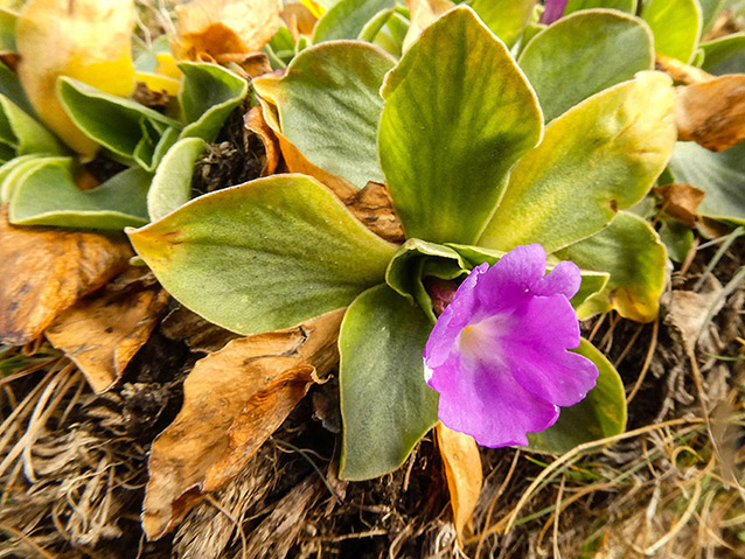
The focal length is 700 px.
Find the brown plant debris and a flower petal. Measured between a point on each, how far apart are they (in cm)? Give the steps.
Brown plant debris: pixel (231, 412), depth: about 9.4 cm
Flower petal: pixel (488, 403), depth: about 8.7 cm
Gap across the image: about 3.3 cm
Depth gap = 9.4 - 8.7 = 0.7 cm
Straight-line distance = sqrt(gap across the image^2 + depth gap^2) = sqrt(3.3^2 + 0.7^2) = 3.4 cm
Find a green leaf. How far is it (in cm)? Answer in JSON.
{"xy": [263, 253], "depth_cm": 9.4}
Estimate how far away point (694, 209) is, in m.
0.120
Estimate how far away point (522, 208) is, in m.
0.104
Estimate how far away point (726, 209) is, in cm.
12.4
